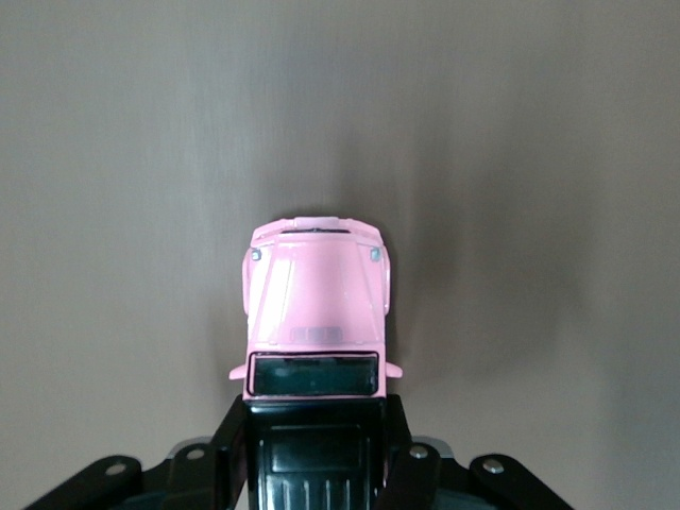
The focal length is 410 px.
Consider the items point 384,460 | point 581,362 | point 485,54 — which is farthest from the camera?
point 581,362

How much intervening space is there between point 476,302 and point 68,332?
170 millimetres

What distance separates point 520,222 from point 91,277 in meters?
0.174

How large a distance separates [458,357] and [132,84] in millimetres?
168

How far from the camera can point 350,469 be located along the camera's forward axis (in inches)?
5.13

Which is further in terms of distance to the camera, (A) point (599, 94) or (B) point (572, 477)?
(B) point (572, 477)

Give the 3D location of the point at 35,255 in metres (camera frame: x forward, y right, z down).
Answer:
(0.163, -0.123, -0.002)

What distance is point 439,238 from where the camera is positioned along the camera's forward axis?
0.165 m

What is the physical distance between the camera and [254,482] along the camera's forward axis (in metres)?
0.129

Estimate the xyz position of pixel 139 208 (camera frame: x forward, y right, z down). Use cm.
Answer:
(16.0, -8.0, -2.0)

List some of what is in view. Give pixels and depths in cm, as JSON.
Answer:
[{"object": "pink jeep toy", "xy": [317, 299], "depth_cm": 13.9}]

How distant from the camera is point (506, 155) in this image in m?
0.159

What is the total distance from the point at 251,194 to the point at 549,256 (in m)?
0.123

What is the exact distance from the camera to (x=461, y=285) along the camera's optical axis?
0.169 meters

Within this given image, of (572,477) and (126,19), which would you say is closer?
(126,19)

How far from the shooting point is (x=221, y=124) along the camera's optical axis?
0.509 feet

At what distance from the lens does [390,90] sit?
0.504 feet

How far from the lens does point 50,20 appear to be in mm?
147
